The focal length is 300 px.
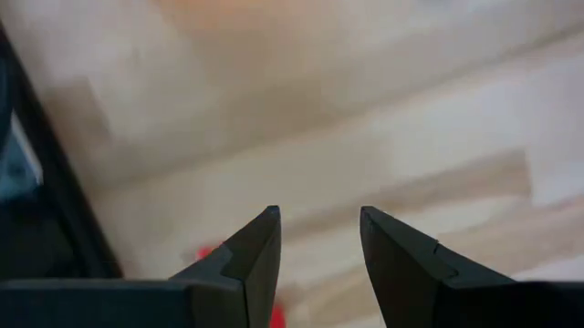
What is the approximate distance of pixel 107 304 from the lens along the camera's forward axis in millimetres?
35

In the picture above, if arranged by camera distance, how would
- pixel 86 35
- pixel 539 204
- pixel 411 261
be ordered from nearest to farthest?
pixel 411 261
pixel 86 35
pixel 539 204

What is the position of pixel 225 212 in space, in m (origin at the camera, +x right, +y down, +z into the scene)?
(-0.045, 0.030, 0.195)

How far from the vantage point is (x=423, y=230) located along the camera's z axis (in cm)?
19.8

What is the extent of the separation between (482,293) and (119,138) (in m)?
0.20

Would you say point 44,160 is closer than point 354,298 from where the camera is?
Yes

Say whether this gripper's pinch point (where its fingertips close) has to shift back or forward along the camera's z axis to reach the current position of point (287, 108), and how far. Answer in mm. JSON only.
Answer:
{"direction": "forward", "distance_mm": 73}

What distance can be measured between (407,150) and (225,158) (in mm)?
116

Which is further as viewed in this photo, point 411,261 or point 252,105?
point 252,105

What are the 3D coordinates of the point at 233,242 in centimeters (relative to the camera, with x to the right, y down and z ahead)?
(-1.6, 1.9, 7.5)

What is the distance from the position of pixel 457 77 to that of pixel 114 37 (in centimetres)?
20.8

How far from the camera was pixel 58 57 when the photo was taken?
0.18 metres

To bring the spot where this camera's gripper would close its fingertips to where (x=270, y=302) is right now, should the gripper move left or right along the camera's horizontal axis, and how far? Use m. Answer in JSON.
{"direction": "left", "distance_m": 0.017}

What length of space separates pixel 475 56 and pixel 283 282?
0.19 m

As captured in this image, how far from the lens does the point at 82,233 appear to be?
0.18 meters

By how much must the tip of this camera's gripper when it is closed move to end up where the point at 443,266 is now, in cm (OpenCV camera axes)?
(2.2, 0.2, -4.6)

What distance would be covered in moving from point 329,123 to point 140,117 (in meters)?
0.12

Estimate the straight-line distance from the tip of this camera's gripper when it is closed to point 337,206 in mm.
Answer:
87

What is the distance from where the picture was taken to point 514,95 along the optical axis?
0.18m

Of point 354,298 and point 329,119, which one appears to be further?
point 354,298

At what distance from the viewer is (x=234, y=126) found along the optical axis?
0.604 feet

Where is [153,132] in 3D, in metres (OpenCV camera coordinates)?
(-0.088, -0.021, 0.185)

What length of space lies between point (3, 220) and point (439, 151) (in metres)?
0.26

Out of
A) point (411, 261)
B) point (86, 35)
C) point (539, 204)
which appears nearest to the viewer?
point (411, 261)

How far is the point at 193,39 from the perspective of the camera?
17.5cm

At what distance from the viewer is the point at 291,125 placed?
0.18 meters

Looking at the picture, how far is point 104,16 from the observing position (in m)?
0.17
